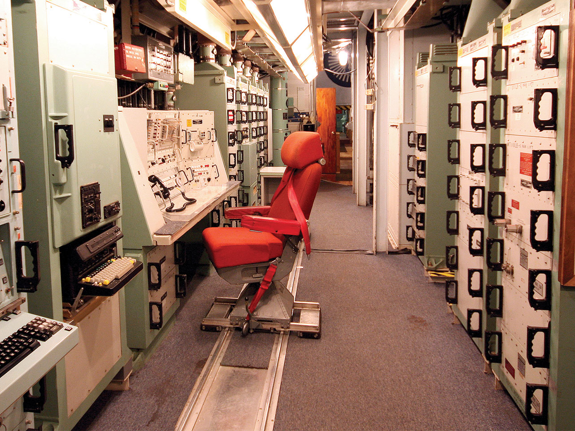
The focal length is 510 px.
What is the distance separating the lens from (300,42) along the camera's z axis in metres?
4.29

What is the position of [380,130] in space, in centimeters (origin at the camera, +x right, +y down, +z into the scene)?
(106, -97, 589)

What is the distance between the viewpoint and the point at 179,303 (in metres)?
3.94

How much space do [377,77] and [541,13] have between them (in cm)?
375

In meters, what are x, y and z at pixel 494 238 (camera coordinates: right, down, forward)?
(1.11, 0.12, 2.80)

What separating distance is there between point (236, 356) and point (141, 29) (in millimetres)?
2794

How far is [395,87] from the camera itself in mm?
5651

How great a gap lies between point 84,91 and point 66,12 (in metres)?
0.35

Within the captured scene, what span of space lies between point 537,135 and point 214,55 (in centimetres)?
426

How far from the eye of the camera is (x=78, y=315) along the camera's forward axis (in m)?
2.34

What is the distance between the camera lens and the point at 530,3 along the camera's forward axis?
2.46 m

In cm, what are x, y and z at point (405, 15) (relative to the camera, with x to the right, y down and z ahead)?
(101, -173, 447)

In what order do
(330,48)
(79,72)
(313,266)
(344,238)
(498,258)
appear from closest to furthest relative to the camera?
(79,72), (498,258), (313,266), (344,238), (330,48)

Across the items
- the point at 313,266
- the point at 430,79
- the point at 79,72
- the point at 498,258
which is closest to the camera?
the point at 79,72

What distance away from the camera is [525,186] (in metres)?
2.37

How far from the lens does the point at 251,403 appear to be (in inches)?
108

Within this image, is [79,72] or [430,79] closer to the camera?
[79,72]

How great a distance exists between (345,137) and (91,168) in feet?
39.1

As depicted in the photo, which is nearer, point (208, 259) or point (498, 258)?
point (498, 258)

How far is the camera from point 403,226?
18.9ft

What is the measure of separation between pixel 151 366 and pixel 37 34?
2007 millimetres

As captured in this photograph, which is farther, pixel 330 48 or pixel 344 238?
pixel 330 48

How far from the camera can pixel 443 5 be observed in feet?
14.1
